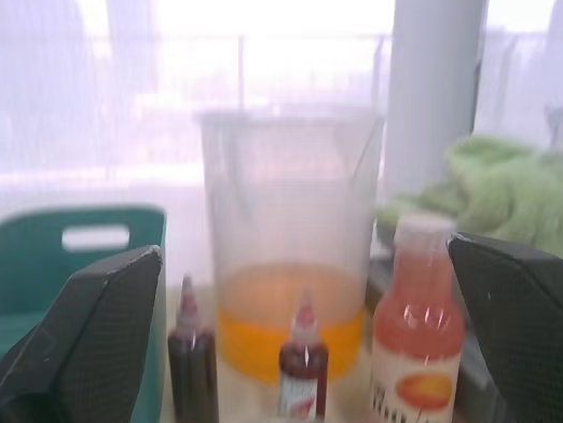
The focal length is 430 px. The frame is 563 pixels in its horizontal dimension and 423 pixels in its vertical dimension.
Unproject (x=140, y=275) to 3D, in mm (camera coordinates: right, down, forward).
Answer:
(-29, 13, 86)

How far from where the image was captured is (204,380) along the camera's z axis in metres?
0.34

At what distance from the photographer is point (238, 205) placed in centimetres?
40.0

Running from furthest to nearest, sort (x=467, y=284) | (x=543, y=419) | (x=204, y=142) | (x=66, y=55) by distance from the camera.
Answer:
1. (x=66, y=55)
2. (x=204, y=142)
3. (x=467, y=284)
4. (x=543, y=419)

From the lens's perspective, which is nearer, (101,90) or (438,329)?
(438,329)

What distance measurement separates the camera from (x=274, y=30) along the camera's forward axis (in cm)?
63.6

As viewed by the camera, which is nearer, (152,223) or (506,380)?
(506,380)

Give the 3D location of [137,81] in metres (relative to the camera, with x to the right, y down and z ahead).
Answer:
(-0.211, -0.190, 0.616)

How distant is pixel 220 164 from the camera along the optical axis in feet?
1.34

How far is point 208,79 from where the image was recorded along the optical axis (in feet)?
2.09

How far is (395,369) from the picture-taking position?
0.30 meters

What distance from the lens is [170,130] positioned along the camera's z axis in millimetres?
638

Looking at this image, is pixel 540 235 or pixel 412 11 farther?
pixel 412 11

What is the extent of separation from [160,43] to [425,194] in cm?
43.6

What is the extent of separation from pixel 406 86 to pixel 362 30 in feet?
0.37

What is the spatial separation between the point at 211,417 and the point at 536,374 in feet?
1.06

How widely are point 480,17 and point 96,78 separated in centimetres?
58.5

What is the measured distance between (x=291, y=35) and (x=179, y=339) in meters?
0.49

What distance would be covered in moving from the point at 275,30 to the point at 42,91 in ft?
1.14

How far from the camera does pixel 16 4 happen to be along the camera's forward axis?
0.56m

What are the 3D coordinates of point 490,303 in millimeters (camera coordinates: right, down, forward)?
(42, 18, 86)

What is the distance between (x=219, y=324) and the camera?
1.484 ft

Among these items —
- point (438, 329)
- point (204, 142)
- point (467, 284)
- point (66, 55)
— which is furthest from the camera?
point (66, 55)
